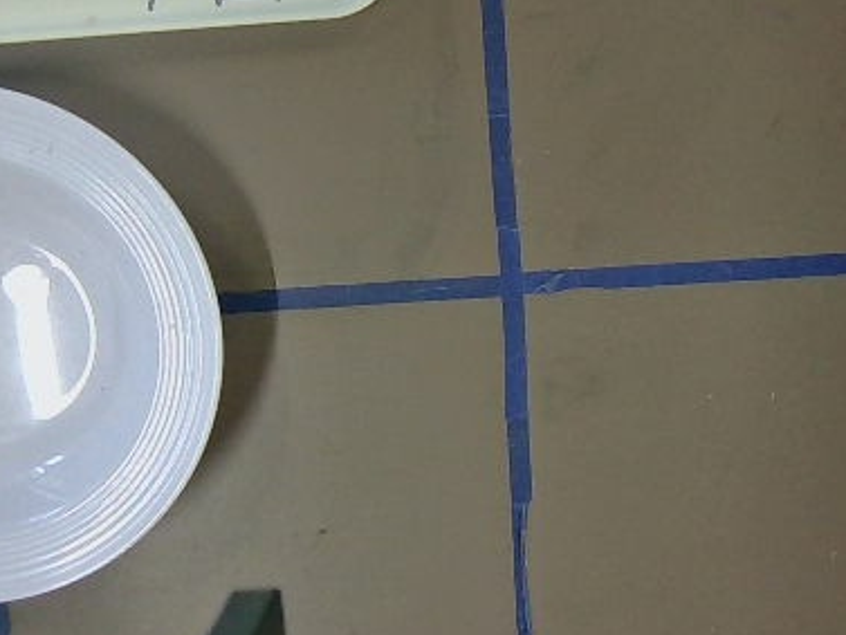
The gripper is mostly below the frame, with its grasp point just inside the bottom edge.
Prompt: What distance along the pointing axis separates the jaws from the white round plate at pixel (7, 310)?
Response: Around 308 mm forward.

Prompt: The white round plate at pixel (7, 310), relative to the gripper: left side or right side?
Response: Going by the photo, left.

